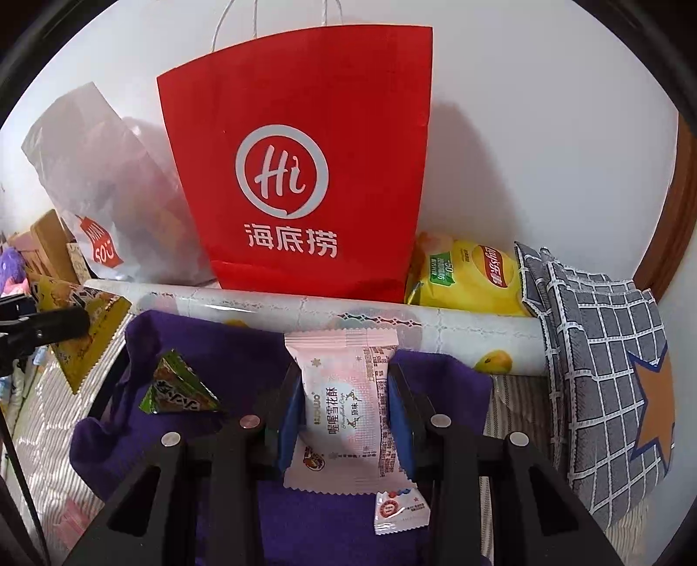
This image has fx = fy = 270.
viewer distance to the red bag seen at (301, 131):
16.2 cm.
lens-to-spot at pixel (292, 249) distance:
24.7 cm.
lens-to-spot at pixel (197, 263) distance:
31.2 cm.
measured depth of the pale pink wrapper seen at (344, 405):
10.1 cm.
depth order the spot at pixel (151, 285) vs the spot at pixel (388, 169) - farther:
The spot at pixel (151, 285).
